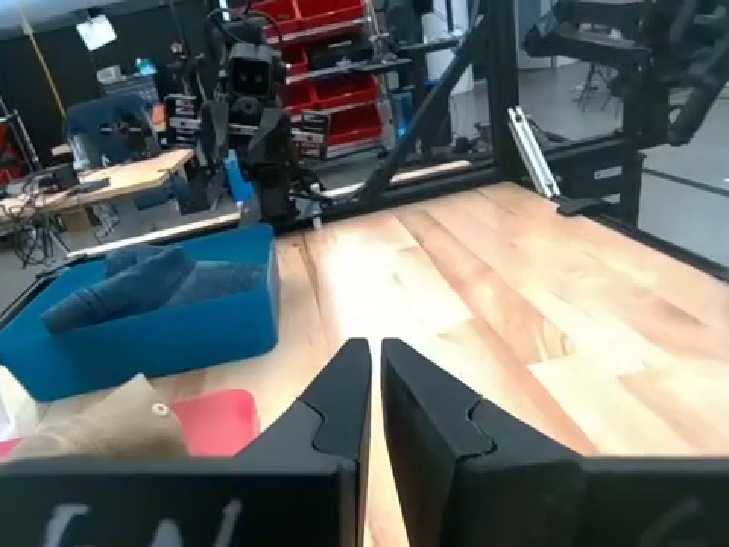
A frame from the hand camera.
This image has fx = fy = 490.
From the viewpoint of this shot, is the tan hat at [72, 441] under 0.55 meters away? Yep.
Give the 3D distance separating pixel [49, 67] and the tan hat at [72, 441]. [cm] Close to 533.8 centimeters.
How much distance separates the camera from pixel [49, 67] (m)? Close to 4.335 meters.
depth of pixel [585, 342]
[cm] It's about 39.4 centimeters away.
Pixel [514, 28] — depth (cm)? It's roughly 70.8 centimeters from the lens.
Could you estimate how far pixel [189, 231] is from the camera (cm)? It's 80.5 centimeters away.
